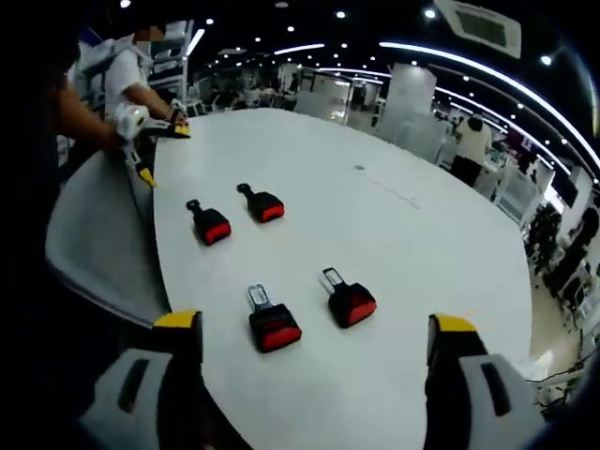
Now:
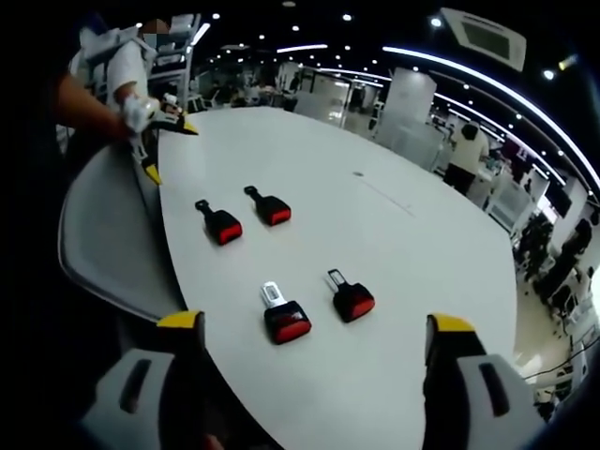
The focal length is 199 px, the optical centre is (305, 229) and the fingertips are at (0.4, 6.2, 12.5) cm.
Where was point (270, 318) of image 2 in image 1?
[255, 323]
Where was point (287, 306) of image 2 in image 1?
[274, 309]
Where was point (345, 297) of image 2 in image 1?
[342, 299]
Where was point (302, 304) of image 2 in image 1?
[291, 307]
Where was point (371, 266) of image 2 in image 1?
[371, 265]
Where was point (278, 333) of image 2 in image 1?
[265, 340]
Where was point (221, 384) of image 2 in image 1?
[205, 395]
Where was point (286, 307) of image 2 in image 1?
[273, 310]
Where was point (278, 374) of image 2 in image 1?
[266, 385]
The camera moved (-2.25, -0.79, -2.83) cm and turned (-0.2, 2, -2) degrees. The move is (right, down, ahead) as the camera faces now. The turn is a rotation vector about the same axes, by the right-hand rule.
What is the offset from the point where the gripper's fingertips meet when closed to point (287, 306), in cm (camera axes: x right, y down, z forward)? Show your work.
In image 1: (274, 309)
Lens distortion: small
Corrected for the turn = (274, 309) rotated by (0.2, -2, 2) degrees = (264, 307)
Parallax in x = 264 - 287 = -23 px
Pixels from centre = 264 - 305 = -41 px
Depth = (focal length * move right - pixels from centre * move ahead) / parallax = (199 * (-2.25) - (-41) * (-2.83)) / (-23) = (-447.75 - 116.03) / (-23) = -563.78 / (-23) = 24.5 cm
Right of the camera ~ -2.4 cm
Down from the camera ~ 10.0 cm
From the fingertips = (right, down, depth) - fingertips = (-2.4, 10.0, 24.5) - (0.4, 6.2, 12.5) = (-2.8, 3.8, 12.0) cm
Between the fingers? no
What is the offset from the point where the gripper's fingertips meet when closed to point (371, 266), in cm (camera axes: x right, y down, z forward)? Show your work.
In image 1: (371, 265)
Lens distortion: small
Corrected for the turn = (371, 265) rotated by (0.2, -2, 2) degrees = (362, 266)
Parallax in x = 362 - 371 = -9 px, too small to triangulate
Estimated depth ~ 34.5 cm
Right of the camera ~ 12.1 cm
Down from the camera ~ 6.8 cm
From the fingertips = (right, down, depth) - fingertips = (12.1, 6.8, 34.5) - (0.4, 6.2, 12.5) = (11.7, 0.6, 22.0) cm
Between the fingers? no
